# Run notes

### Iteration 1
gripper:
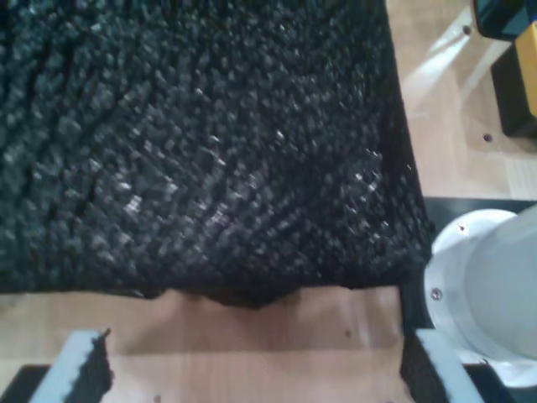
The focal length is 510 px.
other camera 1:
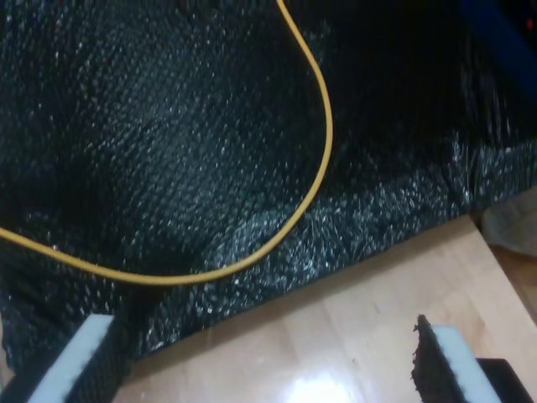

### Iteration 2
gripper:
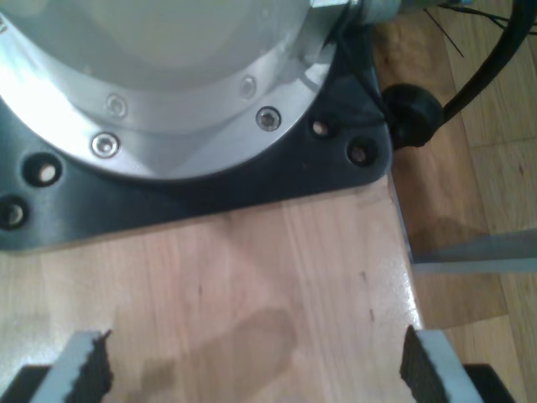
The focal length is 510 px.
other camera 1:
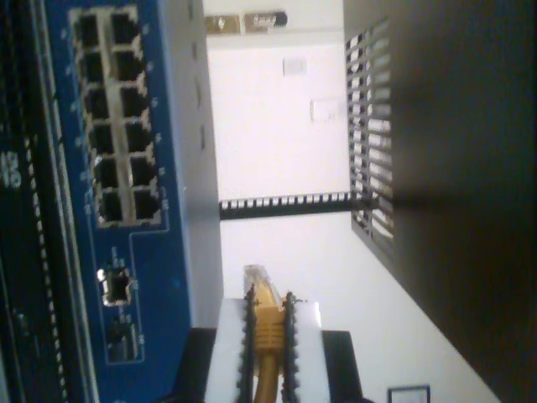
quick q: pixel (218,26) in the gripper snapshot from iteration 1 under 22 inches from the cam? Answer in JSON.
{"estimate": true}
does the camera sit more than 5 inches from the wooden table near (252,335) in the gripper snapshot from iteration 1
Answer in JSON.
{"estimate": true}
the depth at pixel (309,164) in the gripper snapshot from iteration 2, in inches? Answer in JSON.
{"estimate_in": 7.0}
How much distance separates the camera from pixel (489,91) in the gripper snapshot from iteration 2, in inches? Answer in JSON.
{"estimate_in": 43.5}
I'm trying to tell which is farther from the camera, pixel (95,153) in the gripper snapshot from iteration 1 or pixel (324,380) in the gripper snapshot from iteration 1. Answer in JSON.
{"estimate": "pixel (324,380) in the gripper snapshot from iteration 1"}
